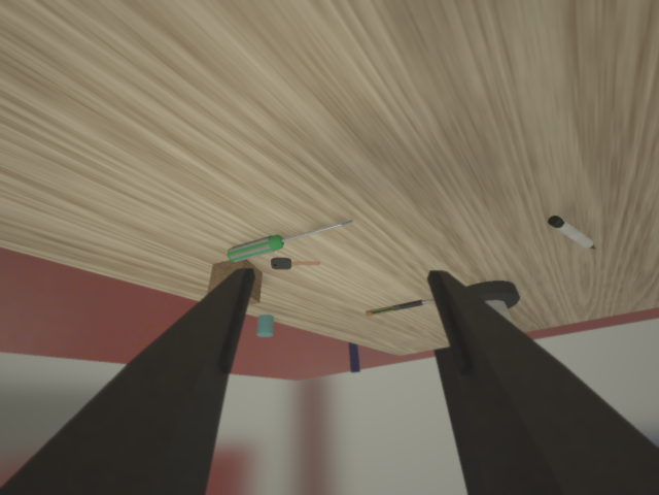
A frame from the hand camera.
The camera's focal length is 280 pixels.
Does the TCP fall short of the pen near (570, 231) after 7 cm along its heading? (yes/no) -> yes
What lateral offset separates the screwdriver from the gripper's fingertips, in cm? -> 5.7 cm to the left
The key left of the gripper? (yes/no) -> yes
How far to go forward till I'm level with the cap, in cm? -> 17.1 cm
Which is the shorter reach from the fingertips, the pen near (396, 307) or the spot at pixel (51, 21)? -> the spot at pixel (51, 21)
